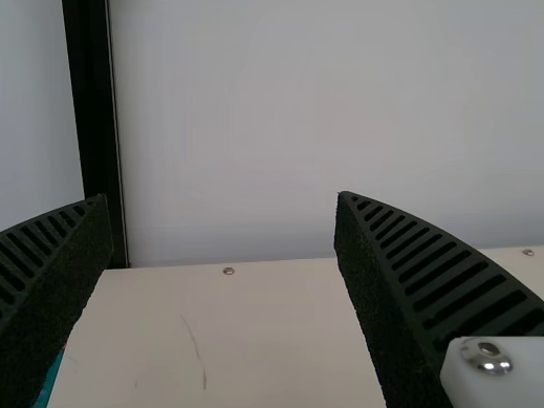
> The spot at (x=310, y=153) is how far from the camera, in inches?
21.7 in.
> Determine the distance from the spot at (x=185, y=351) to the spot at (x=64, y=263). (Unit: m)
0.322 m.
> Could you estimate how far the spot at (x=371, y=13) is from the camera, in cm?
49.4 cm.
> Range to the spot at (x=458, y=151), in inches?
23.4 in.
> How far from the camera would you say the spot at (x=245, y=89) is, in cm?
50.0 cm.
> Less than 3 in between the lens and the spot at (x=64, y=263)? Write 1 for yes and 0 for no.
0
